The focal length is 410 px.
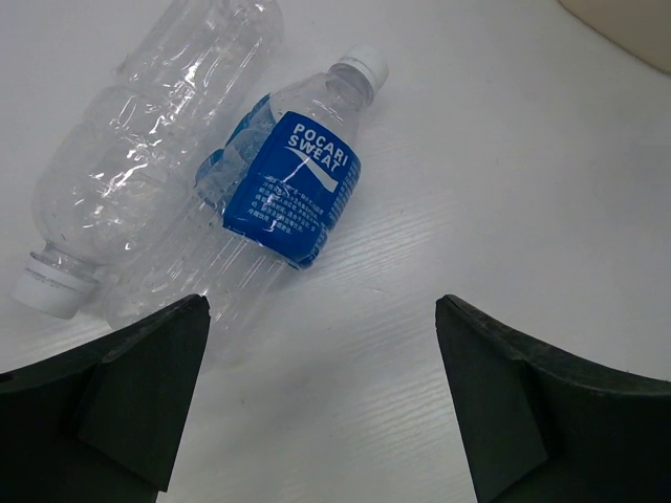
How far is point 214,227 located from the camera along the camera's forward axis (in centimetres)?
24.9

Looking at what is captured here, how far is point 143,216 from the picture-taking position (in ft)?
0.68

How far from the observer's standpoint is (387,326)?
0.847 feet

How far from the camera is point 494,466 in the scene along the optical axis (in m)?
0.10

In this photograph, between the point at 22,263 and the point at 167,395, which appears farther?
the point at 22,263

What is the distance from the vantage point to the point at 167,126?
0.683 ft

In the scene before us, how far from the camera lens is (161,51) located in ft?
0.69

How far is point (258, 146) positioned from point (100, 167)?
7.6 centimetres

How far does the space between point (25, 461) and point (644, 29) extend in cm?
43.9

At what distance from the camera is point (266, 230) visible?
189 mm

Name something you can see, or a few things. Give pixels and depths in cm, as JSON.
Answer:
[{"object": "matt white table", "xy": [524, 178], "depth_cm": 29.9}, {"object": "plastic bottles", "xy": [283, 199], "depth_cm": 19.2}]

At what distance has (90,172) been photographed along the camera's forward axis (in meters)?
0.19

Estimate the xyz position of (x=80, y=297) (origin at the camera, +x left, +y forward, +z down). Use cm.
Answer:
(12.7, 20.0, 1.9)

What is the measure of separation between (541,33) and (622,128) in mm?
101

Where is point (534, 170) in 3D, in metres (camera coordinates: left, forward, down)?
(-0.145, 0.302, -0.065)

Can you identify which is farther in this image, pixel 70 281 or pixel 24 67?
pixel 24 67

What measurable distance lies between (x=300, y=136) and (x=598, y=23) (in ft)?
0.98

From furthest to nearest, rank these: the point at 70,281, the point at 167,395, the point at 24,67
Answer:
1. the point at 24,67
2. the point at 70,281
3. the point at 167,395
